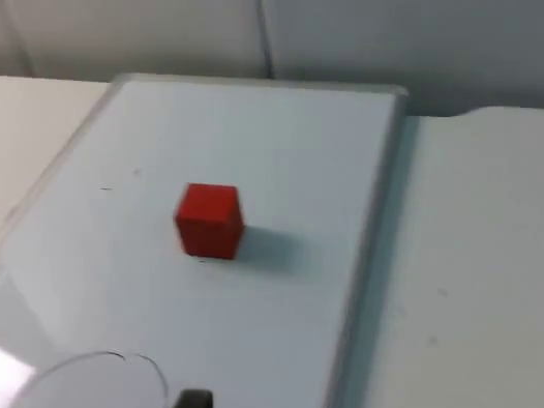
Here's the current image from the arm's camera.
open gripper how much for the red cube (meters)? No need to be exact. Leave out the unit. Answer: 0.07
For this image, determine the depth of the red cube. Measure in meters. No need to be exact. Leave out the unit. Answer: 0.57
